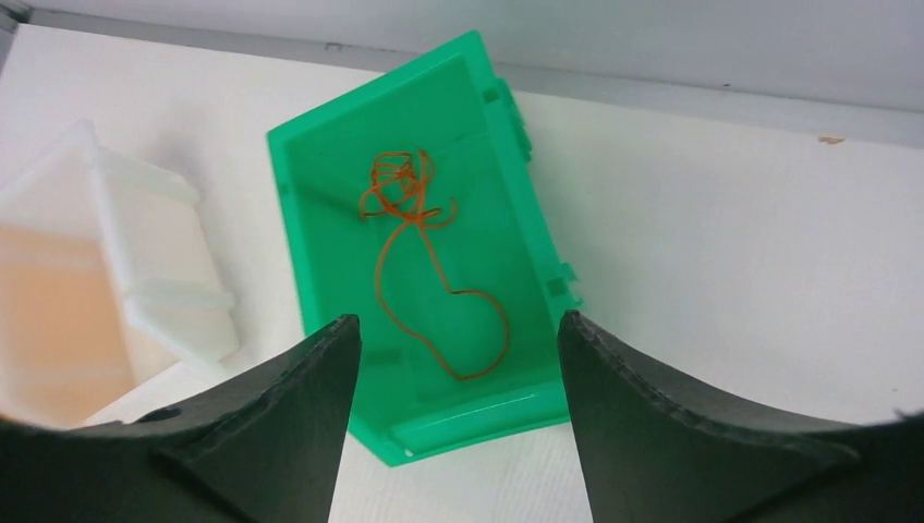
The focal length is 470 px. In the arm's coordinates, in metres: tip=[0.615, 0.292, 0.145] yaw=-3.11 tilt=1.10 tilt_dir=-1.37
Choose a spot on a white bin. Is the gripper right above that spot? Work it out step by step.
White bin: pixel (133, 269)
Going straight down, the gripper lands at: (530, 336)
Offset right in the picture ≈ -0.210 m
Offset up in the picture ≈ 0.038 m
Picture right, in the arm's axes = (cos(yaw), sin(yaw)) = (cos(-3.11), sin(-3.11)) = (-1.000, -0.032)
Picture up, in the arm's axes = (-sin(yaw), cos(yaw)) = (0.032, -1.000)
Move = offset right × picture right + offset up × picture up = -0.210 × (-1.000, -0.032) + 0.038 × (0.032, -1.000) = (0.211, -0.031) m
Target = tip + move = (0.615, 0.292) + (0.211, -0.031) = (0.826, 0.261) m
Length of the move = √(0.211² + (-0.031)²) = 0.213 m
Lined up (within 0.02 m)? 0.213 ≥ 0.02, so no
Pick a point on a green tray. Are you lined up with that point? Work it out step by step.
Green tray: pixel (437, 108)
Going straight down, the gripper lands at: (530, 336)
Offset right in the picture ≈ -0.034 m
Offset up in the picture ≈ 0.116 m
Picture right, in the arm's axes = (cos(yaw), sin(yaw)) = (cos(-3.11), sin(-3.11)) = (-1.000, -0.032)
Picture up, in the arm's axes = (-sin(yaw), cos(yaw)) = (0.032, -1.000)
Move = offset right × picture right + offset up × picture up = -0.034 × (-1.000, -0.032) + 0.116 × (0.032, -1.000) = (0.038, -0.115) m
Target = tip + move = (0.615, 0.292) + (0.038, -0.115) = (0.653, 0.177) m
Length of the move = √(0.038² + (-0.115)²) = 0.121 m
Lined up (within 0.02 m)? 0.121 ≥ 0.02, so no
